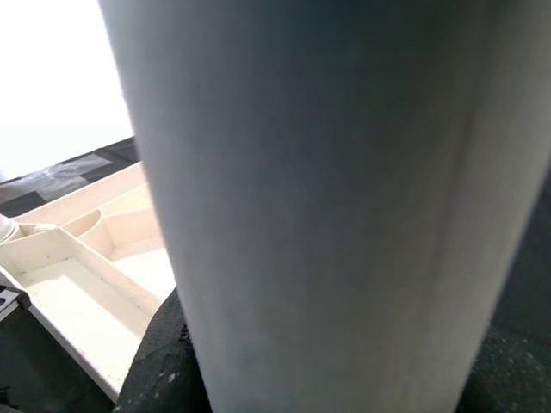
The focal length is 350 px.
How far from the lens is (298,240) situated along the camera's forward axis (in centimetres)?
4.6

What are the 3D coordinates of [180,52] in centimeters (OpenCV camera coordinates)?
(-1.1, -1.8, 4.1)

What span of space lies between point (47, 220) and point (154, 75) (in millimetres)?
365

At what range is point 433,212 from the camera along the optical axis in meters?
0.043

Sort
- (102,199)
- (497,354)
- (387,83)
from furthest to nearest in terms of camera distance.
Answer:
1. (102,199)
2. (497,354)
3. (387,83)

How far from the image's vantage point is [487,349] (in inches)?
2.48

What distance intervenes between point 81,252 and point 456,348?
31.4cm

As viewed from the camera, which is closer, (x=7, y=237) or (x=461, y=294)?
(x=461, y=294)

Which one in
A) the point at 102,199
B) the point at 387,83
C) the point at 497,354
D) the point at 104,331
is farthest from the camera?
the point at 102,199

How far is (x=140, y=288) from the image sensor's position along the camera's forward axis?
0.840 feet

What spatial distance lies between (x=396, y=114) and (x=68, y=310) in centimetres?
29.8

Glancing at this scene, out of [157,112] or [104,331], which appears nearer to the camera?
[157,112]

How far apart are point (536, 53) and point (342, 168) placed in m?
0.024

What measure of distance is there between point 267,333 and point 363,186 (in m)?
0.028

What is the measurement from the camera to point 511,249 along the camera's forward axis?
2.49 inches

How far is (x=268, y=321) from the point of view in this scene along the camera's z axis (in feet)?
0.174

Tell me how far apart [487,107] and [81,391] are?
0.274 m

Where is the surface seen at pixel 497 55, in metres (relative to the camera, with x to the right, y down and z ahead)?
(0.024, -0.016, 0.037)

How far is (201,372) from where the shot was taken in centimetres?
6.6

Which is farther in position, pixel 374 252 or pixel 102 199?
pixel 102 199

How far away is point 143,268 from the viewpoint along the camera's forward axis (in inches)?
11.79

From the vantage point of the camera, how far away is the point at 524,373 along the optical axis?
0.059 metres

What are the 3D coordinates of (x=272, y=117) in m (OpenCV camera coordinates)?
(0.000, -0.010, 0.041)
